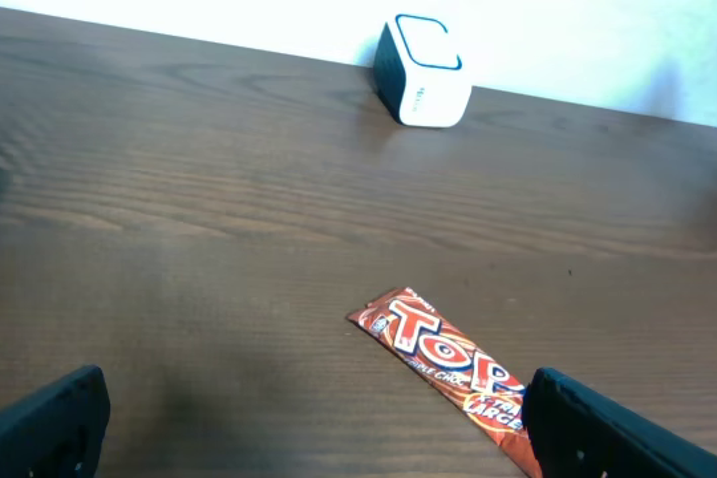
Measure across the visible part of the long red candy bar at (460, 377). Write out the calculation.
Physical size ≈ 3.6 cm
Edge pixels: (445, 395), (482, 352)
Apparent size = √((482 - 445)² + (395 - 352)²) = 57 px
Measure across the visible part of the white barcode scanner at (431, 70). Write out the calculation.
Physical size ≈ 11.4 cm
Edge pixels: (373, 70), (466, 70)
Apparent size = 466 - 373 = 93 px
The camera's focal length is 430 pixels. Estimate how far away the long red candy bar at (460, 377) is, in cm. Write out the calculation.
Depth = focal length · physical size / apparent size = 430 · 3.6 / 57 = 27.2 cm
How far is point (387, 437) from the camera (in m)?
0.24
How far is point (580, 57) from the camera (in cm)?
64.2
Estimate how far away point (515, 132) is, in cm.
56.1
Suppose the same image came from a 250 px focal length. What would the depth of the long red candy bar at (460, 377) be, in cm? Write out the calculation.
Depth = focal length · physical size / apparent size = 250 · 3.6 / 57 = 15.8 cm
